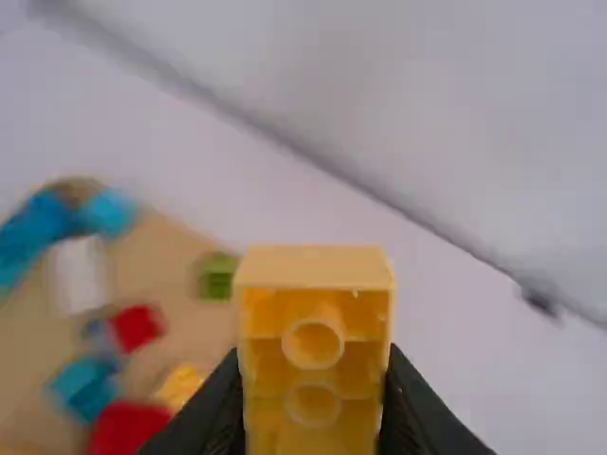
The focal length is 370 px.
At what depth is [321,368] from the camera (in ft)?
0.240

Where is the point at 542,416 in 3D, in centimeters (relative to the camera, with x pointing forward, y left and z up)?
(45.9, -28.8, -23.2)

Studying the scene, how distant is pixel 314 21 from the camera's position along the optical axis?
1.178ft

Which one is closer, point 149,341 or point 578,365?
point 149,341

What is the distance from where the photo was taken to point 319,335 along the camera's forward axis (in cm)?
7.4

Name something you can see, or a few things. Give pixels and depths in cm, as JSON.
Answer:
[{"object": "block", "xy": [313, 331], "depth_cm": 7.4}]

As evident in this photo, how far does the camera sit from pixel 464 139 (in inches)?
16.29

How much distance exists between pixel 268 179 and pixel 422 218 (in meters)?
0.234

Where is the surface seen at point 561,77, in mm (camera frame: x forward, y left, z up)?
(330, -224, 139)

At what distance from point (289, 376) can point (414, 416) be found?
2.6 centimetres

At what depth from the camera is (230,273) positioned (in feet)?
1.159

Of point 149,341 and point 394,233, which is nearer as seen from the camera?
point 149,341

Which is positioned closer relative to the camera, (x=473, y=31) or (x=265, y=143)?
(x=473, y=31)

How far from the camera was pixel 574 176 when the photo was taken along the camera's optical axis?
407 millimetres

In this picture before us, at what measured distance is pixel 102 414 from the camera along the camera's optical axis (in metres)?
0.273

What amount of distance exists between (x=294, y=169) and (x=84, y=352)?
296 millimetres

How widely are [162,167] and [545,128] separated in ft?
1.323

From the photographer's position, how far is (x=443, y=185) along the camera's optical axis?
47.8 cm
